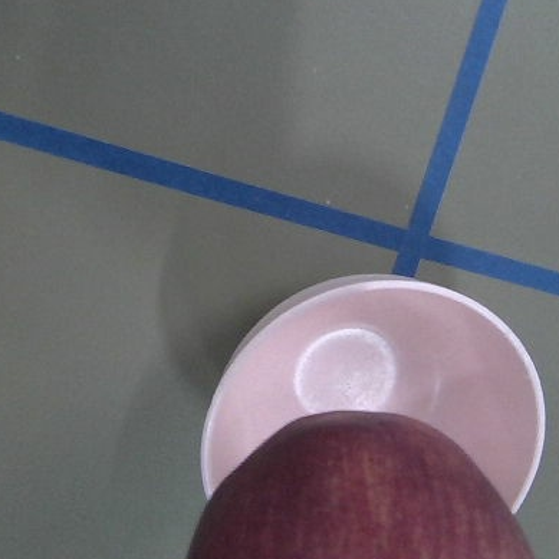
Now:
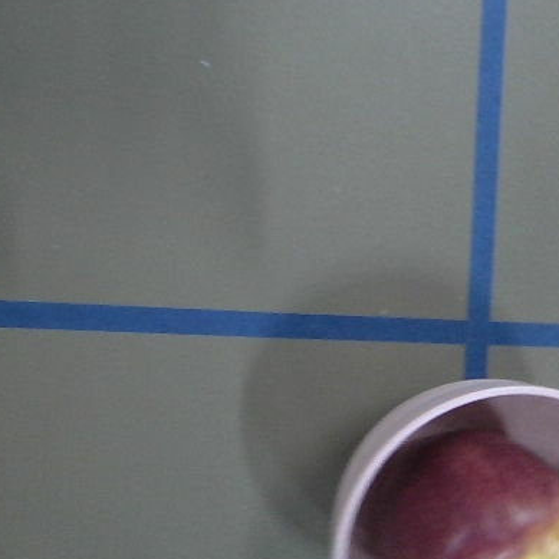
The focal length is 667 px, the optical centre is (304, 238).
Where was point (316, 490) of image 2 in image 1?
[221, 355]
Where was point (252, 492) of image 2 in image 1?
[159, 341]
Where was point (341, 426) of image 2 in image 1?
[259, 299]
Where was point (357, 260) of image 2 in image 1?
[311, 142]
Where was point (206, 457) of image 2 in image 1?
[121, 297]
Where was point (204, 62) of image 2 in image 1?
out of view
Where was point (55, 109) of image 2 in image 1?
out of view
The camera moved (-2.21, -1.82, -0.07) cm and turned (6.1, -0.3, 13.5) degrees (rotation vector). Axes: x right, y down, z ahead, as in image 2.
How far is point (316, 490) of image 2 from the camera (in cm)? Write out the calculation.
In image 1: (221, 355)
Lens distortion: small
Corrected for the turn = (221, 355) rotated by (-6.1, 0.3, -13.5) degrees = (261, 446)
Parallax in x = 261 - 316 = -55 px
Pixels from centre = 261 - 304 = -43 px
Depth = (focal length * move right - pixels from centre * move ahead) / parallax = (667 * (-2.21) - (-43) * (-0.07)) / (-55) = (-1474.07 - 3.01) / (-55) = -1477.08 / (-55) = 26.9 cm
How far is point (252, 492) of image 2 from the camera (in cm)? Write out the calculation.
In image 1: (159, 341)
Lens distortion: small
Corrected for the turn = (159, 341) rotated by (-6.1, 0.3, -13.5) degrees = (196, 446)
Parallax in x = 196 - 252 = -56 px
Pixels from centre = 196 - 304 = -108 px
Depth = (focal length * move right - pixels from centre * move ahead) / parallax = (667 * (-2.21) - (-108) * (-0.07)) / (-56) = (-1474.07 - 7.56) / (-56) = -1481.63 / (-56) = 26.5 cm
